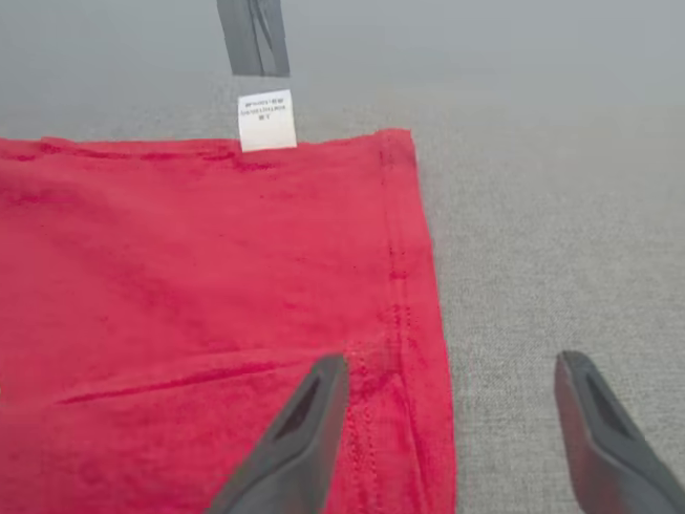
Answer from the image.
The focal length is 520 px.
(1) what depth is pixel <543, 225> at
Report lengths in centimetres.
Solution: 22.9 centimetres
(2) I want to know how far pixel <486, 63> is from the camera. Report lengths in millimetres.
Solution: 664 millimetres
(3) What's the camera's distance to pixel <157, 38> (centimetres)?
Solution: 70.7 centimetres
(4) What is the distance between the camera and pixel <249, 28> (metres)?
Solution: 0.691 metres
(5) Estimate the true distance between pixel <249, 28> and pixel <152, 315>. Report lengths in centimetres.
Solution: 58.6 centimetres
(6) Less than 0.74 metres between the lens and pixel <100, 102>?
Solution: yes
